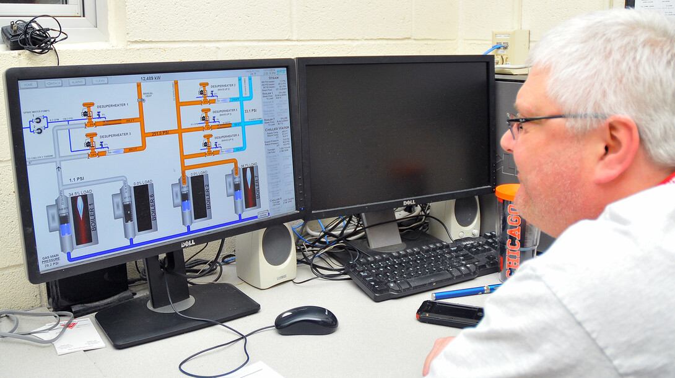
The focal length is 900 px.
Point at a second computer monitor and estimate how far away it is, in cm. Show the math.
Location: (395, 132)
Endpoints: (303, 148), (493, 114)
Span in the image = √((493 - 303)² + (148 - 114)²) = 193 px
Physical span ≈ 40.0 cm
Depth = focal length × physical span / span in the image = 900 × 40.0 / 193 = 186.5 cm
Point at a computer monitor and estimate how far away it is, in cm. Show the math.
Location: (152, 174)
Endpoints: (19, 206), (298, 140)
Span in the image = √((298 - 19)² + (206 - 140)²) = 287 px
Physical span ≈ 50.0 cm
Depth = focal length × physical span / span in the image = 900 × 50.0 / 287 = 156.8 cm
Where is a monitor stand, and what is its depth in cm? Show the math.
Location: (160, 309)
Endpoints: (98, 322), (241, 292)
Span in the image = √((241 - 98)² + (322 - 292)²) = 146 px
Physical span ≈ 26.5 cm
Depth = focal length × physical span / span in the image = 900 × 26.5 / 146 = 163.4 cm
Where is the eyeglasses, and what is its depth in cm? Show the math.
Location: (522, 120)
Endpoints: (508, 124), (605, 115)
Span in the image = √((605 - 508)² + (124 - 115)²) = 97 px
Physical span ≈ 15.4 cm
Depth = focal length × physical span / span in the image = 900 × 15.4 / 97 = 142.9 cm
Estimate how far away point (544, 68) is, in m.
1.33
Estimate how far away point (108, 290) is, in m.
1.70
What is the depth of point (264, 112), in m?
1.68
